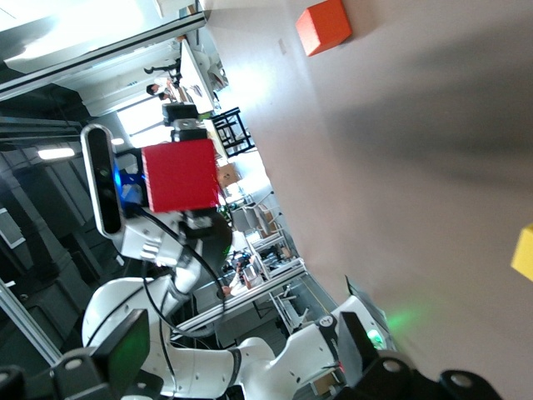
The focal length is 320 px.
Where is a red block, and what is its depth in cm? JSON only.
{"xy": [184, 158], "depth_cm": 30.1}
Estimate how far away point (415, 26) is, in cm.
31.2
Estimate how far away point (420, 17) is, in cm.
30.1
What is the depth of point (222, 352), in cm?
75.0
